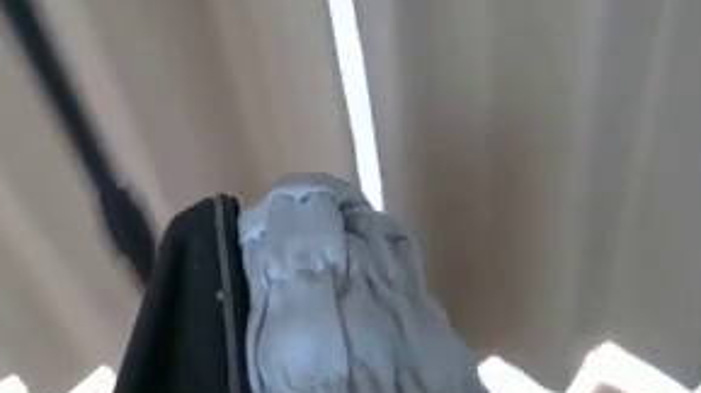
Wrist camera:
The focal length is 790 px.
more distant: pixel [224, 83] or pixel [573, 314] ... Pixel [573, 314].
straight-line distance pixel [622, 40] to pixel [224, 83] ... 35 centimetres.
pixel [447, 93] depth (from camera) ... 80 centimetres.
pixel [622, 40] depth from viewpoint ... 74 centimetres.
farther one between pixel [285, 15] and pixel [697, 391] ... Pixel [697, 391].
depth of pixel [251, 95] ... 80 centimetres.
